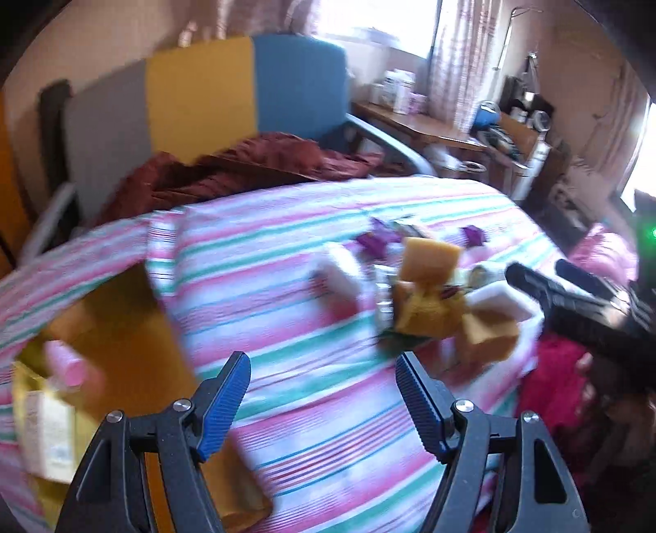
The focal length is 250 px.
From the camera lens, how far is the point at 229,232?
35.0cm

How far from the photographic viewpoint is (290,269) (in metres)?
0.318

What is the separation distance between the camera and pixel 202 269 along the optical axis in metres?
0.301

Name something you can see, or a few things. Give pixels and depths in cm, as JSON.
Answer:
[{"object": "open cardboard box", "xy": [119, 324], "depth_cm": 23.4}]

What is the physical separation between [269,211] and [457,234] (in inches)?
13.48

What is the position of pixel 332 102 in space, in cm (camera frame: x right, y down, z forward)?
(3.9, -71.4, 79.3)

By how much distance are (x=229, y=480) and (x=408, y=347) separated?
229mm

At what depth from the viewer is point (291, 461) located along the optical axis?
7.00 inches

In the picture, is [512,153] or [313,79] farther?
[512,153]

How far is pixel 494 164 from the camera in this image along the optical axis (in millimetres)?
1501

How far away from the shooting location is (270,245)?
1.118 ft

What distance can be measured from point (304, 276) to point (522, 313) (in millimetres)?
280

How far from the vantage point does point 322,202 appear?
42.1 centimetres

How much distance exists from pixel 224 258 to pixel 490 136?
1.910 meters

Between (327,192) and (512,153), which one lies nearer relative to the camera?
(327,192)

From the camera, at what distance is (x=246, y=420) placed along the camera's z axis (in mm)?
196

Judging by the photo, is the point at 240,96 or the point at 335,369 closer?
the point at 335,369

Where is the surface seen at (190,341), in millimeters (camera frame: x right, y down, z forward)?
(-139, 58, 237)
